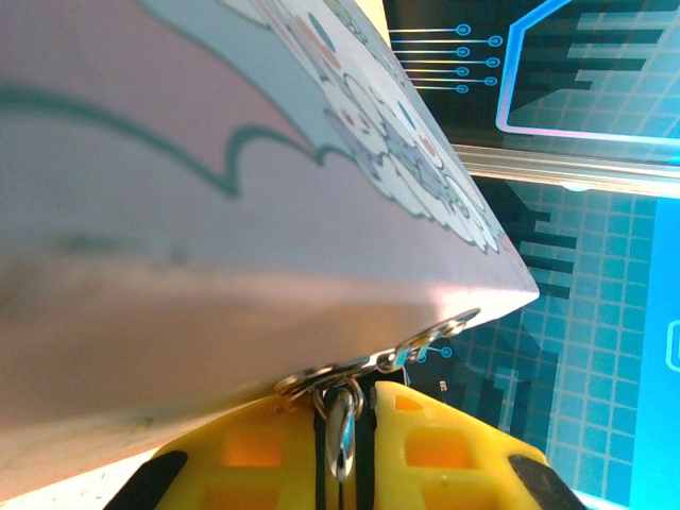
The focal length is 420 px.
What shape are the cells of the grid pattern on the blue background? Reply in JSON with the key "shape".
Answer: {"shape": "square"}
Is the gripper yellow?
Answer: Yes, it's yellow.
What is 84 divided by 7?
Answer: It's 12.
The point at (340, 423) to the point at (213, 213), how far? In m, please. Number only.
Answer: 0.046
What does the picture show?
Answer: A yellow gripper holds a shiny metal piece beside a large pale box-like object with cartoon artwork, with a blue patterned surface on the right.
